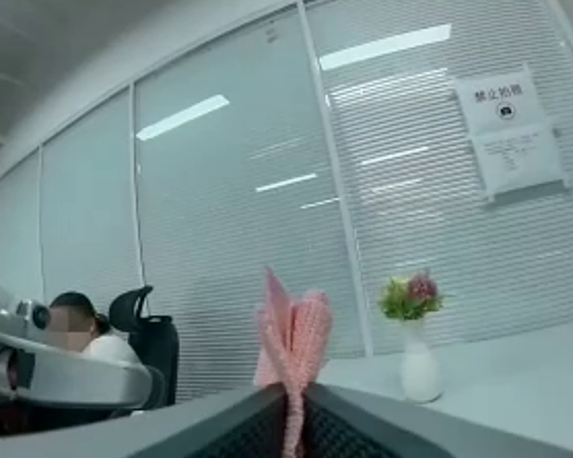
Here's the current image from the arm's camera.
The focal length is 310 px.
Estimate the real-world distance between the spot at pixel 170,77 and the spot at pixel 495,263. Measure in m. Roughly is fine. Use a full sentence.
In the real scene, the spot at pixel 170,77 and the spot at pixel 495,263 are separated by 2.0 m, point to point.
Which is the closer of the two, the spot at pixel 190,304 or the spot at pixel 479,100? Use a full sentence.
Comparing how far the spot at pixel 190,304 and the spot at pixel 479,100 are from the camera, the nearer is the spot at pixel 479,100.
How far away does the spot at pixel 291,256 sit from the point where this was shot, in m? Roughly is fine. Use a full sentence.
The spot at pixel 291,256 lies at roughly 1.3 m from the camera.
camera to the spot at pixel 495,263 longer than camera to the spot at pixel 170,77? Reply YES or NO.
NO
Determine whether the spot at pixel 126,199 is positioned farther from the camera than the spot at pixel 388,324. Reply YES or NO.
YES
